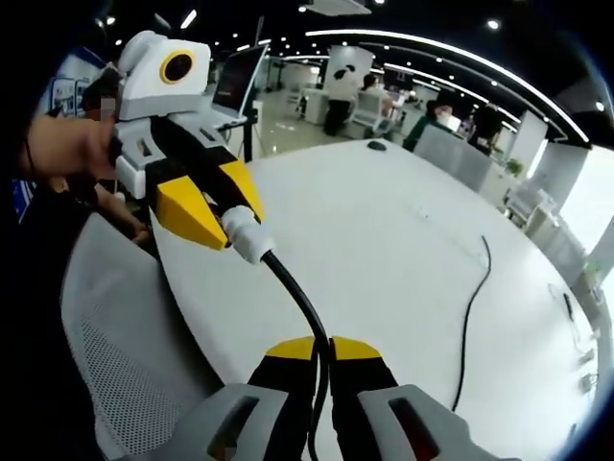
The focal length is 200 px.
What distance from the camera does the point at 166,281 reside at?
0.943 ft

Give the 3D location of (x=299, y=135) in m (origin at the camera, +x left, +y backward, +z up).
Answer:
(0.272, -3.077, 1.724)

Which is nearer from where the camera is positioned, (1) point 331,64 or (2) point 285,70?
(1) point 331,64

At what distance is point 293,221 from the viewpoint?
16.72 inches

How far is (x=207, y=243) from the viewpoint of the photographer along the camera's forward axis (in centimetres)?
9.6

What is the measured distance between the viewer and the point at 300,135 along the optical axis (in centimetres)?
308.3

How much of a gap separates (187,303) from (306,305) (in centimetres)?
25.8

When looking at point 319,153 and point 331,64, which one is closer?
point 319,153

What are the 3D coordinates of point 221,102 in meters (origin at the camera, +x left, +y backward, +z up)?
(0.337, -0.542, 0.486)

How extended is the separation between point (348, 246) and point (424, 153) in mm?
913

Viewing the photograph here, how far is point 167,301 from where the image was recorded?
0.856 feet

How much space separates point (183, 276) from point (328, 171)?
0.50 metres

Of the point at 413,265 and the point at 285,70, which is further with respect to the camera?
the point at 285,70

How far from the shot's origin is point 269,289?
30.5cm

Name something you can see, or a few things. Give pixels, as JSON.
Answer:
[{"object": "white cable gland", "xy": [245, 233]}, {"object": "black cable", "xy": [298, 295]}]

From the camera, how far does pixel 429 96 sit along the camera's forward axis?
378.4cm

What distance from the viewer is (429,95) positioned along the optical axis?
148.70 inches

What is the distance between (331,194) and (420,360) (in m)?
0.43
